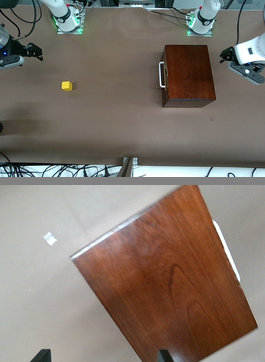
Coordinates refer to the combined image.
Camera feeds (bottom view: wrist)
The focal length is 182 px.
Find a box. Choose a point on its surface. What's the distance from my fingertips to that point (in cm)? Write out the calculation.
Where the fingertips would meet: pixel (104, 356), depth ≈ 16.4 cm
Box: pixel (171, 281), depth ≈ 35.0 cm
Ahead = object depth − fingertip depth = 35.0 − 16.4 = 18.6 cm
Right of the fingertips ≈ 11.6 cm
Down from the fingertips ≈ -7.5 cm
Distance = √(ahead² + right² + down²) = √(18.6² + 11.6² + (-7.5)²) = 23.2 cm
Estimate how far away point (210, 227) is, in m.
0.328
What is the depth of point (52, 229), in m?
0.506
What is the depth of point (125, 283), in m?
0.344
